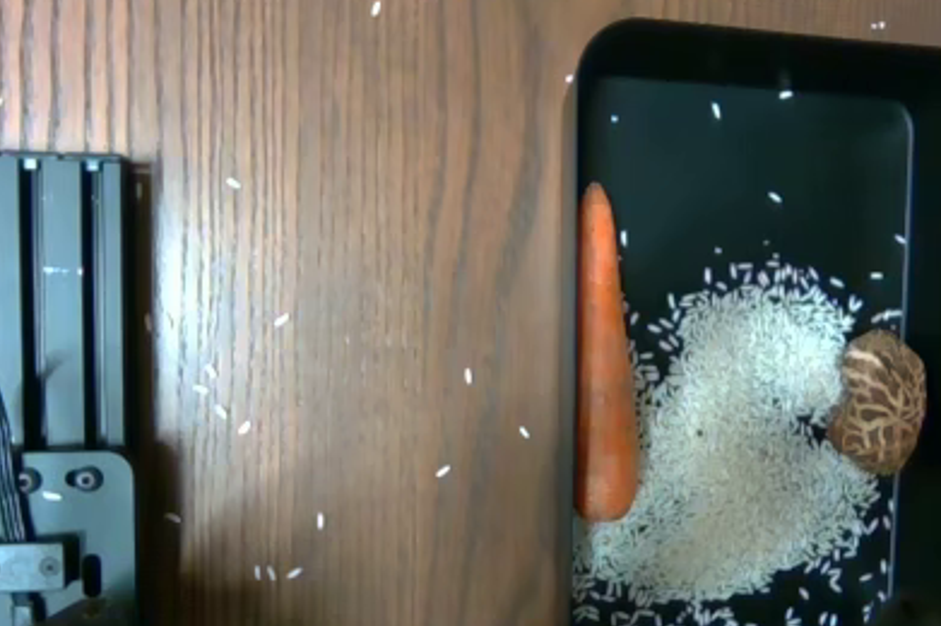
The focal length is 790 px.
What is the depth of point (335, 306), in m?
0.311
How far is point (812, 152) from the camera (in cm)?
34.7
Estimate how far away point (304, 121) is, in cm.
30.2
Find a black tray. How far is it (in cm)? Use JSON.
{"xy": [857, 126], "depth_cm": 35.2}
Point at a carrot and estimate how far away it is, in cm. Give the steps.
Location: (605, 379)
Edge pixels: (606, 519), (610, 206)
Size in pixels = sqrt((610 - 606)^2 + (519 - 206)^2) = 313 px
True size ≈ 12.6 cm
Distance = focal length * true size / size in pixels = 790 * 12.6 / 313 = 31.8 cm
